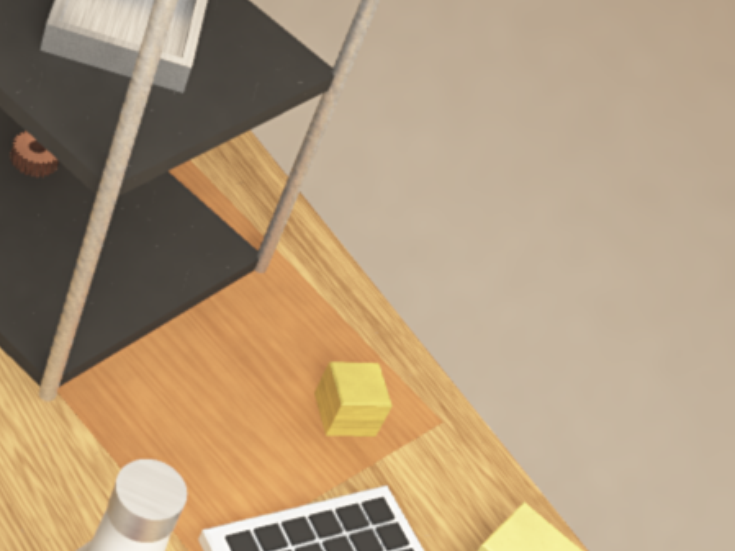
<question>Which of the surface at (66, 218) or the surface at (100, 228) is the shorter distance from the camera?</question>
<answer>surface at (100, 228)</answer>
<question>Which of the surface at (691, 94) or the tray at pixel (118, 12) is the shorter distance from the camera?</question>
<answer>tray at pixel (118, 12)</answer>
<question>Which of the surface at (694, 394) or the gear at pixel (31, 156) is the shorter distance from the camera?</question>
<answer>gear at pixel (31, 156)</answer>
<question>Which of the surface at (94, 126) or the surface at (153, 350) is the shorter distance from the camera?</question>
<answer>surface at (94, 126)</answer>
